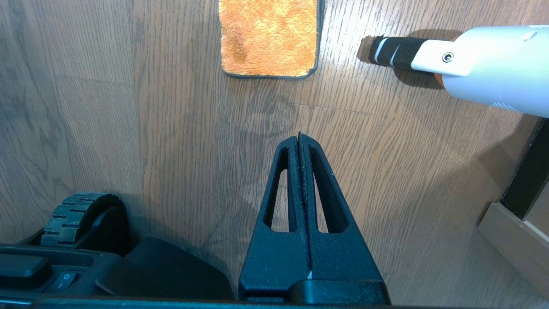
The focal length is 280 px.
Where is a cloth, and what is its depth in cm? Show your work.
Location: (269, 36)
Edges: (221, 39), (320, 39)
Size in the image = 320 - 221 = 99 px
Actual size ~ 14.0 cm
Distance from the camera = focal length * actual size / size in the image = 280 * 14.0 / 99 = 39.6 cm
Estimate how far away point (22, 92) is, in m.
0.446
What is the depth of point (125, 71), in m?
0.424
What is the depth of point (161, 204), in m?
0.509
